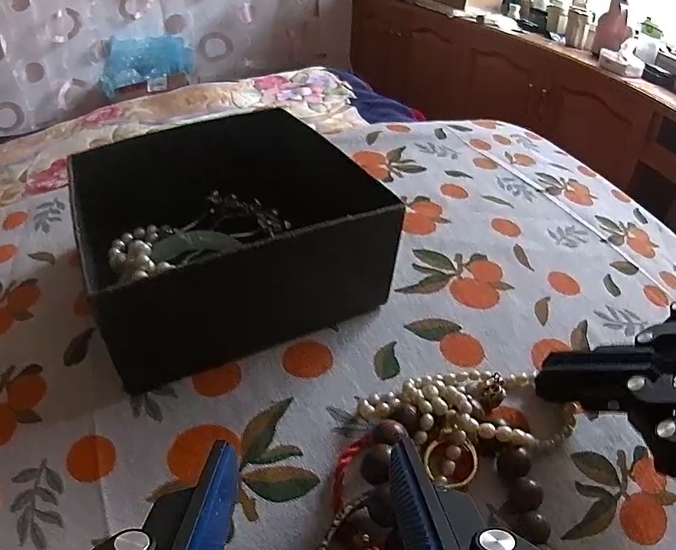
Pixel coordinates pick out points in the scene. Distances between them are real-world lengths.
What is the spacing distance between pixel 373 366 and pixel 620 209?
0.28 meters

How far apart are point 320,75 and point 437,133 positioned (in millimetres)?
1125

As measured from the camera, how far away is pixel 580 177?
0.38 meters

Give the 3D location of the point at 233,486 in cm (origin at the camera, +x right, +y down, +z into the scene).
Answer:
(-2.5, 5.0, 10.3)

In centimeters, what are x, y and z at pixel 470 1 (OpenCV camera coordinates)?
(49.3, -102.7, 149.3)

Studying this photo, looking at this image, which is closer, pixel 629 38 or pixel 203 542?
pixel 203 542

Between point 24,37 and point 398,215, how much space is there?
1987 mm

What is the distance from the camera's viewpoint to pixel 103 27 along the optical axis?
5.209 ft

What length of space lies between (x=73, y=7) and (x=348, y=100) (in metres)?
1.23

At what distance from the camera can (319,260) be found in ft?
0.60

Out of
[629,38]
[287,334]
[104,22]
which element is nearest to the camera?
[287,334]

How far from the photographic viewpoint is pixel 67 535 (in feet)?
0.42

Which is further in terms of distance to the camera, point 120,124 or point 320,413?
point 120,124

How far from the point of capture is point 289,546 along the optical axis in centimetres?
13.6

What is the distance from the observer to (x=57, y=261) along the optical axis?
240mm

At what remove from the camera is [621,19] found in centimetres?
117.2

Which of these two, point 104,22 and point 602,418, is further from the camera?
point 104,22

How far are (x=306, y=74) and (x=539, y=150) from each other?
1.15 meters

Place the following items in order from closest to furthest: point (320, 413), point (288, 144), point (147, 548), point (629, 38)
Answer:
point (147, 548), point (320, 413), point (288, 144), point (629, 38)

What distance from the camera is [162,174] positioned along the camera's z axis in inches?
9.78

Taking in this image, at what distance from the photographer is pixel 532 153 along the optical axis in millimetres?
405

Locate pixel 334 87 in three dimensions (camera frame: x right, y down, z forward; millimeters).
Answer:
(-6, -565, 1345)

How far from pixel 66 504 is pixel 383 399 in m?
0.13
